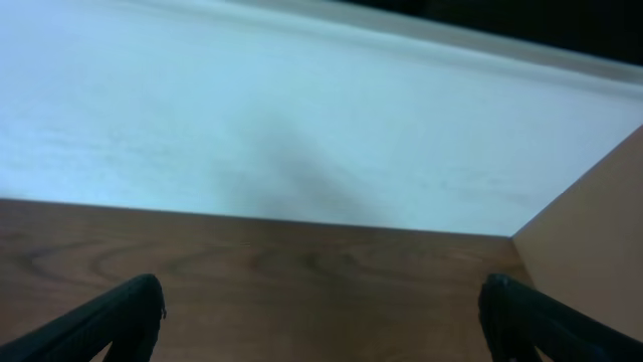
nearest to cam (the spot at (52, 301)|the spot at (141, 45)): spot at (141, 45)
range to the spot at (230, 243) (meters): 0.565
real distance the spot at (590, 128) to the spot at (492, 207) (meters): 0.209
3D distance between the spot at (93, 158) and the spot at (141, 45) (meters): 0.212
